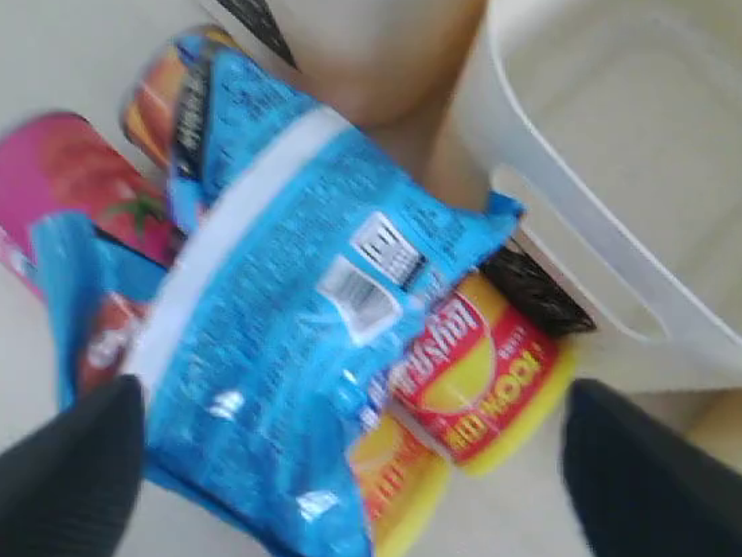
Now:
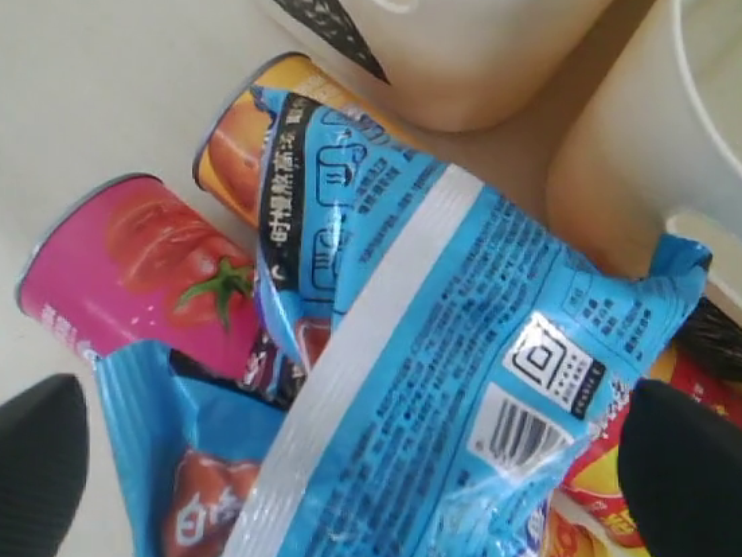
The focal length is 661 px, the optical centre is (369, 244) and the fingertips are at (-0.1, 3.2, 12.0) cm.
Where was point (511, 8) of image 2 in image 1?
out of view
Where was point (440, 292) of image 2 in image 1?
[308, 184]
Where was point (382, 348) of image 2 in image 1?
[259, 213]
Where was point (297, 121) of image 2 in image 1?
[210, 56]
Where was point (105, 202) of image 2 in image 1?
[41, 128]
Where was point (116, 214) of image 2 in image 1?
[50, 139]
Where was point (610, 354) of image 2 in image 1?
[432, 251]
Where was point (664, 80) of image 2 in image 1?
[485, 62]
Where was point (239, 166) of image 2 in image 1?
[160, 113]
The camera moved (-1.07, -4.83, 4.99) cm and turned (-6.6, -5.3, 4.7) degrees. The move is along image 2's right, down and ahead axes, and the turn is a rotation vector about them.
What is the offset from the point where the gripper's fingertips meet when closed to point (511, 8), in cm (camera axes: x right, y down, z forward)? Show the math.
In image 1: out of view, so can't triangulate
Estimated depth ≈ 18.7 cm
Right of the camera = (x - centre x) × depth / focal length = (511 - 369) × 18.7 / 661 = 4.0 cm
Down from the camera = (y - centre y) × depth / focal length = (8 - 244) × 18.7 / 661 = -6.7 cm
Offset = (right, down, depth) - fingertips = (4.0, -6.7, 18.7) - (-0.1, 3.2, 12.0) = (4.1, -9.9, 6.7) cm
Is that point where the fingertips would close? no
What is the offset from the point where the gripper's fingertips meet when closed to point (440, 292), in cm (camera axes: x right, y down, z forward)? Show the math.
In image 1: (308, 184)
Lens distortion: small
Without the rotation = (308, 184) rotated by (6.6, 5.3, -4.7) degrees = (361, 109)
Parallax in y = 109 - 292 = -183 px
Pixels from centre = 109 - 244 = -135 px
Depth = (focal length × move down - pixels from centre × move ahead) / parallax = (661 × (-4.83) - (-135) × 4.99) / (-183) = (-3192.63 - (-673.65)) / (-183) = -2518.98 / (-183) = 13.8 cm
Right of the camera = (x - centre x) × depth / focal length = (440 - 369) × 13.8 / 661 = 1.5 cm
Down from the camera = (y - centre y) × depth / focal length = (292 - 244) × 13.8 / 661 = 1.0 cm
Offset = (right, down, depth) - fingertips = (1.5, 1.0, 13.8) - (-0.1, 3.2, 12.0) = (1.6, -2.2, 1.8) cm
Is that point where the fingertips would close? no
